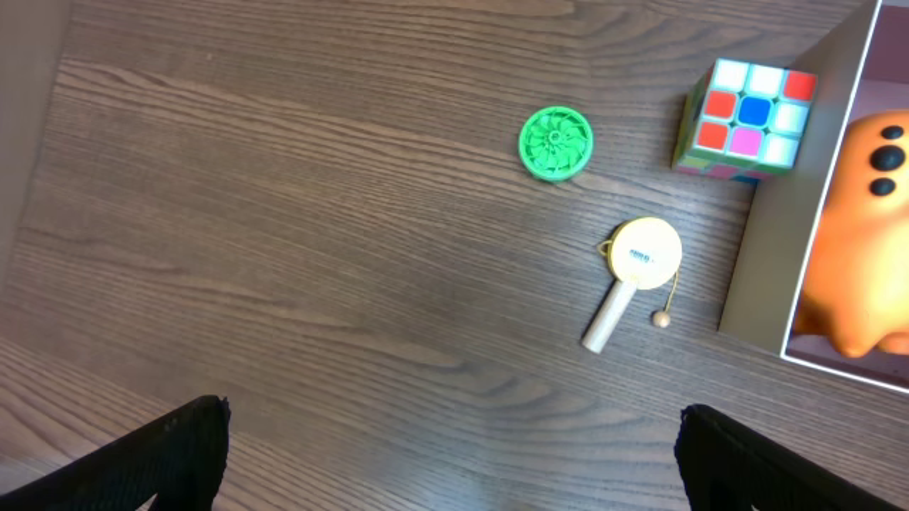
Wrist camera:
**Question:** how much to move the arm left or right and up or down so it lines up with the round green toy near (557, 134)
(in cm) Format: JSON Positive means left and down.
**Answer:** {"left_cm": -7.0, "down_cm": -0.8}

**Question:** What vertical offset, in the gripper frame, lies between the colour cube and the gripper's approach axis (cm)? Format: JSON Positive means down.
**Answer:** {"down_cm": -3.7}

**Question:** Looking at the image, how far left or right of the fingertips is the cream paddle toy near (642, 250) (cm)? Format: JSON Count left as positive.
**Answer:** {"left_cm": -12.7}

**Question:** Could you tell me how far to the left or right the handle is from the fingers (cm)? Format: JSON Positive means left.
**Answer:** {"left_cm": -11.5}

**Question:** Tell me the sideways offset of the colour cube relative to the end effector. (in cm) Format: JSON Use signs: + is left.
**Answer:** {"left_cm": -17.2}

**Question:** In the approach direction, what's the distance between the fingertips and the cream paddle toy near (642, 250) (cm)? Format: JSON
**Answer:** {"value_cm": 21.4}

